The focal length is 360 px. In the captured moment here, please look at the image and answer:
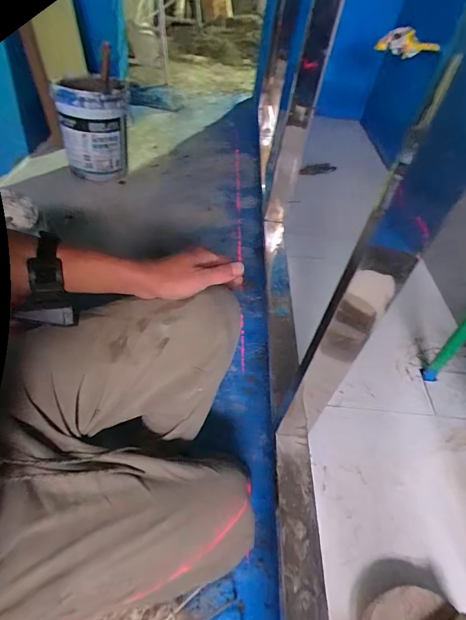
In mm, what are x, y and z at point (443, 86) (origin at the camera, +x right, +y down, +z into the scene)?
(809, -864, 1392)

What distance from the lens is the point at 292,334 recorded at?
83.9 centimetres

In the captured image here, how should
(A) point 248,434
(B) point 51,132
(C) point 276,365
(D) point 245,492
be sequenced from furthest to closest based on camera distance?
1. (B) point 51,132
2. (A) point 248,434
3. (C) point 276,365
4. (D) point 245,492

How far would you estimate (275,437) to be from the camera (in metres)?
0.67

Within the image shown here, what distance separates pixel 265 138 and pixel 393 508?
6.343 feet

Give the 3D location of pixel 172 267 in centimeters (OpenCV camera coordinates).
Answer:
(-7.5, -5.3, 44.8)

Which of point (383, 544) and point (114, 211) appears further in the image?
point (114, 211)

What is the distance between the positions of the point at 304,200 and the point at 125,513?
133.8 cm

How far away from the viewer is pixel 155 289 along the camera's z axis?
0.46 metres

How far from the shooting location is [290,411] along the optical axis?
703 mm

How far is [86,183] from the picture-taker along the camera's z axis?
1.85 meters

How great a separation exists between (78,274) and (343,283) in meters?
0.32

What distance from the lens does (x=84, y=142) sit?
1634mm

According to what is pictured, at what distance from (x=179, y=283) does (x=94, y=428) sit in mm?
267

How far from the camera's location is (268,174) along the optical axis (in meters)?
1.52

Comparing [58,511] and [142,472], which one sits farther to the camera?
[142,472]

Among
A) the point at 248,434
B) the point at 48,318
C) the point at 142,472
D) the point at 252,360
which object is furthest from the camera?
the point at 252,360

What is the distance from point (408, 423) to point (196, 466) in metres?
0.43

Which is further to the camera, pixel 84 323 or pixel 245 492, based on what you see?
pixel 245 492

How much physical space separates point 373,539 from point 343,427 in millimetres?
185

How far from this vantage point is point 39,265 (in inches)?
16.72

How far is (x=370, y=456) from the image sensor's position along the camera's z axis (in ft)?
2.18

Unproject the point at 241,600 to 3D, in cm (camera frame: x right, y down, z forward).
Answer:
(1.5, 53.6, 66.4)
